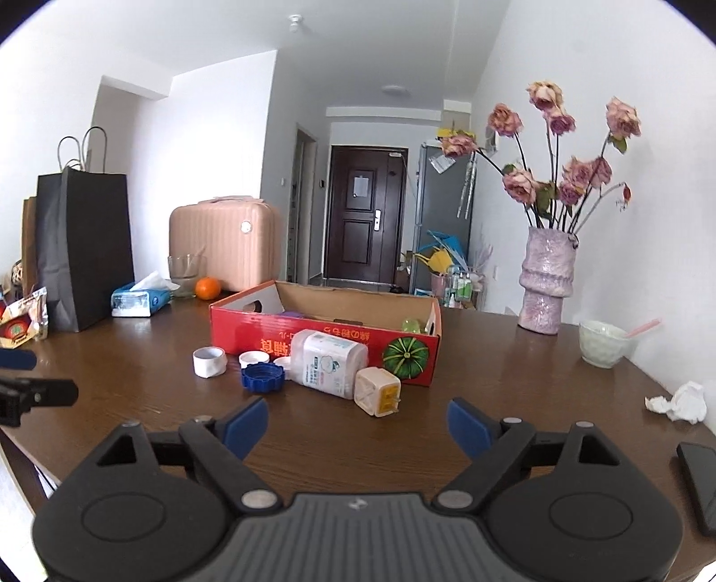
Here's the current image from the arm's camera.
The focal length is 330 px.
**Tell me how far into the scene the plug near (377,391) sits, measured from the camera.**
33.4 centimetres.

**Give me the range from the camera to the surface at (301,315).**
63.1 centimetres.

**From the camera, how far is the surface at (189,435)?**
7.7 centimetres.

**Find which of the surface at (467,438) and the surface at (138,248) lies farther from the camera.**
The surface at (138,248).

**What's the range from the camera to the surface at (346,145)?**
454.7 centimetres.

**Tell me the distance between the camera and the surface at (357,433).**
31.7 centimetres.

